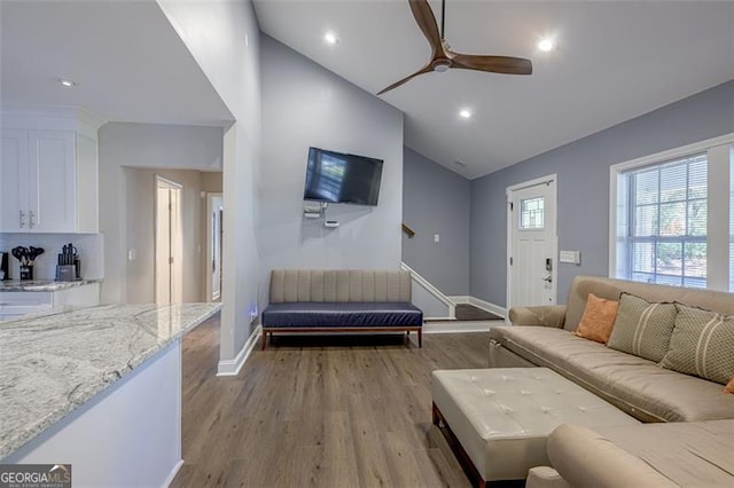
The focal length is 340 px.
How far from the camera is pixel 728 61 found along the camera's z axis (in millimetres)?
2340

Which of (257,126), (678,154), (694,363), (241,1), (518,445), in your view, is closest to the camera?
(518,445)

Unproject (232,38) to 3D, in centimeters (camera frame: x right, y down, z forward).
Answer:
(-119, -182, 299)

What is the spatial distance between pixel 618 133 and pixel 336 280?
3.55 metres

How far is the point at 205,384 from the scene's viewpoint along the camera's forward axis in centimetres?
299

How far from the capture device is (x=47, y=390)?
83 cm

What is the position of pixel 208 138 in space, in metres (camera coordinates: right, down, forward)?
(-1.71, -1.14, 3.64)

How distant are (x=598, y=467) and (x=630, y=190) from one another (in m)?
3.25

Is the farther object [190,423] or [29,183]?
[29,183]

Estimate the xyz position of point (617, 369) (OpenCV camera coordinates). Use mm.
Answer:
(1590, 797, 2145)

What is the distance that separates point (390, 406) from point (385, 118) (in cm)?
377

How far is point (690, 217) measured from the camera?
2.78 metres

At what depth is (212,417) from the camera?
7.99 feet

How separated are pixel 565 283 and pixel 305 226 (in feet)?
11.1

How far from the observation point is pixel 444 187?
21.0ft

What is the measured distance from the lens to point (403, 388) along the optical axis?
2.95 meters

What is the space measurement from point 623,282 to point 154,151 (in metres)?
4.72

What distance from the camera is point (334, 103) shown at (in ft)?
15.5

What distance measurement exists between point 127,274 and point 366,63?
146 inches

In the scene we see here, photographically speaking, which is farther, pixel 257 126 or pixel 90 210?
pixel 257 126

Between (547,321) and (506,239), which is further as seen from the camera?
(506,239)

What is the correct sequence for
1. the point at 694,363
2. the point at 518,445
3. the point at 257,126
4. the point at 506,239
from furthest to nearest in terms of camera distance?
the point at 506,239 → the point at 257,126 → the point at 694,363 → the point at 518,445

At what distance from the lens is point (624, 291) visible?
9.21ft
